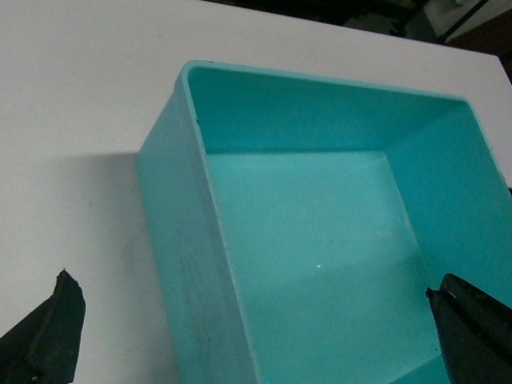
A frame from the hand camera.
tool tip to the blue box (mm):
289
